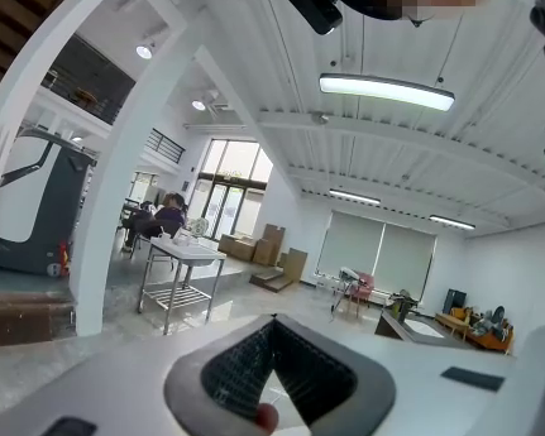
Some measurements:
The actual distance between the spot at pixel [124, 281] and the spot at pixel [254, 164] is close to 4.3 metres.
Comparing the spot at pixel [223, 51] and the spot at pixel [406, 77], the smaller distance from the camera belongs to the spot at pixel [406, 77].
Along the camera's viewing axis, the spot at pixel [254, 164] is 5.2 metres out.
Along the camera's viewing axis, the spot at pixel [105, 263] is 1.1 metres out.
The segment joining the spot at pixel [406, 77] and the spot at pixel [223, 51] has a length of 1.8 metres.
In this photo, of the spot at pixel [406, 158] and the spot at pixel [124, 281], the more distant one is the spot at pixel [406, 158].
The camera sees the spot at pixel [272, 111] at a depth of 2.6 metres.
